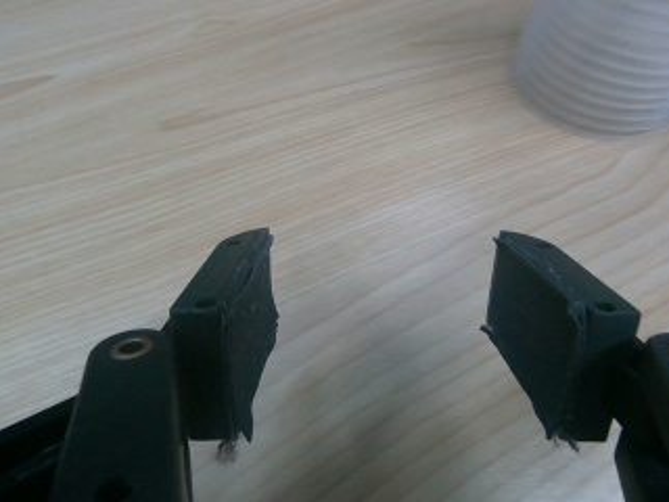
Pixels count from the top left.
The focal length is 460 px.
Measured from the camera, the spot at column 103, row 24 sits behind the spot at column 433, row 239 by 0.069m.
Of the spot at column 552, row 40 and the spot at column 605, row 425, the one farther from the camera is the spot at column 552, row 40.
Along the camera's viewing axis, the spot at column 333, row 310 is 0.136m out.
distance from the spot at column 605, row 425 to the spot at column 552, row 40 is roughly 0.143m
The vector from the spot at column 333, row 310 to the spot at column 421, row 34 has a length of 0.148m.
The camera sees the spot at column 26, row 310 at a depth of 0.137m.
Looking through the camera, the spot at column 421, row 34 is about 0.213m away.
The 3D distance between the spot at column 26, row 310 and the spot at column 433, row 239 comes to 0.128m.
